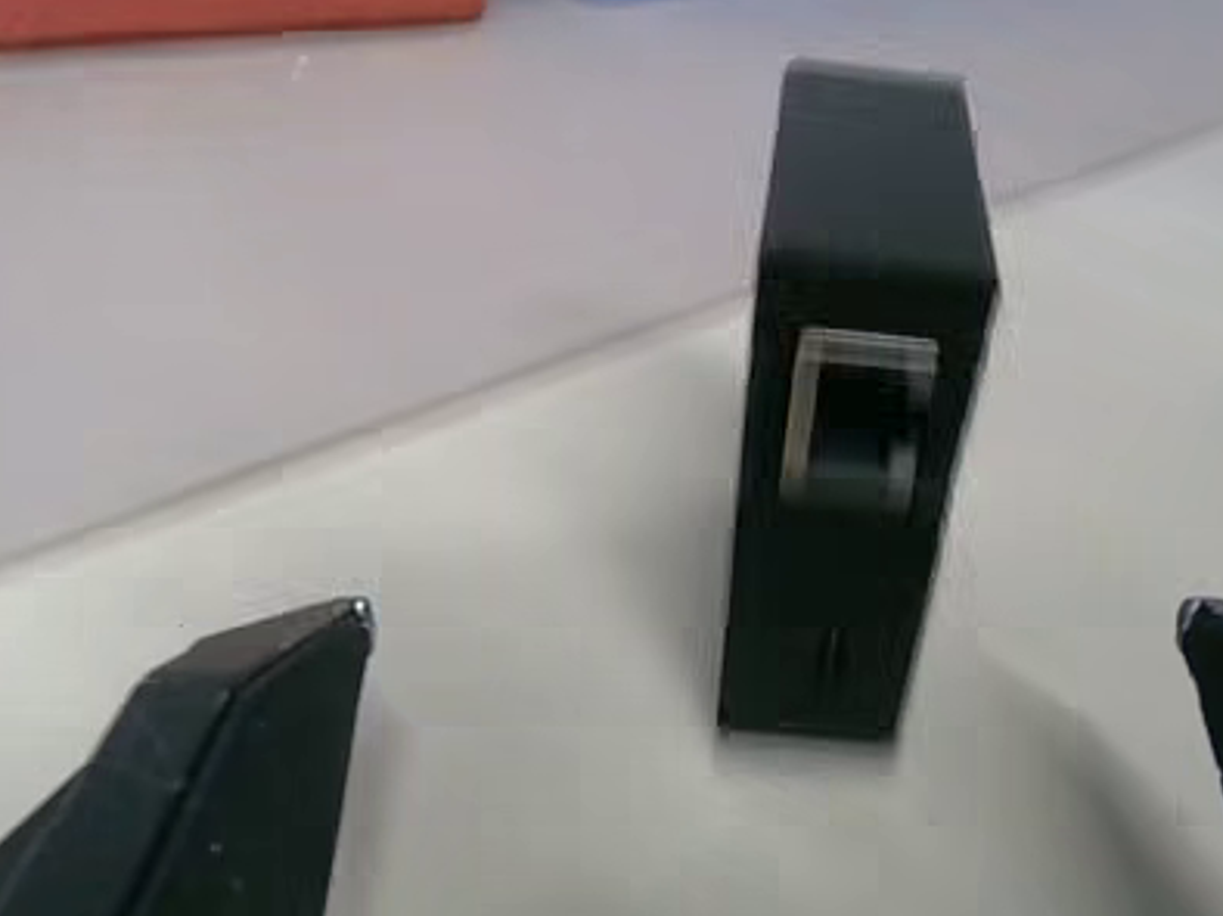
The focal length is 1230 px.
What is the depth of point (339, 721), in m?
0.096
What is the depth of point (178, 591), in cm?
14.9
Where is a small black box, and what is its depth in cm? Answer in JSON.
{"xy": [876, 284], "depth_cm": 9.6}
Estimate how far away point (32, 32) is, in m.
0.306
